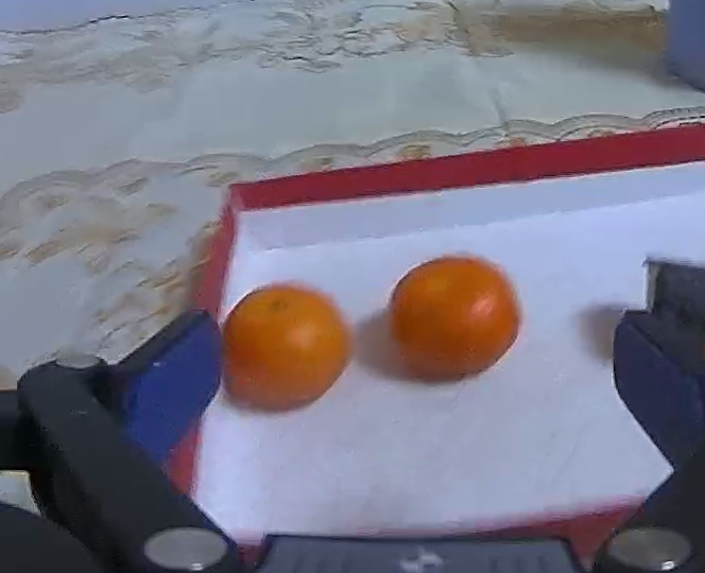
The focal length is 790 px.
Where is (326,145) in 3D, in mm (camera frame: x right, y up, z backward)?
(-15, 79, -443)

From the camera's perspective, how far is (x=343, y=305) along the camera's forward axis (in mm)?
322

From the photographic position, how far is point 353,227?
1.162ft

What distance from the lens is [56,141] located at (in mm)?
486

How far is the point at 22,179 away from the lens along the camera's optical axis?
17.53 inches

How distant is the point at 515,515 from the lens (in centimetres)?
23.0

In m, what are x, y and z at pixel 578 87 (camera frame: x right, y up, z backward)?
(0.141, 0.123, -0.471)

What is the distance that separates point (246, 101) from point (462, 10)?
0.23 meters

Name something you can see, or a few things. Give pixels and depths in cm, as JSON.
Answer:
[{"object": "chunk", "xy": [691, 298], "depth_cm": 25.1}]

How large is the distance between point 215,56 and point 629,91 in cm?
30.9

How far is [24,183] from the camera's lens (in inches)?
17.38

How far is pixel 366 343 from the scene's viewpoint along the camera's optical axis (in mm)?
302

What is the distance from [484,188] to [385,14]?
0.34 metres

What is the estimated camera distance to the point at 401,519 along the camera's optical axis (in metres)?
0.23

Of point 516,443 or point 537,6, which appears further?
point 537,6

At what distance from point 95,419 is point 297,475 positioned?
170 mm

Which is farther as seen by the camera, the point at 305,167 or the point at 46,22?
the point at 46,22

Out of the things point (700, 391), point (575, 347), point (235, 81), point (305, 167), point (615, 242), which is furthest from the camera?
point (235, 81)
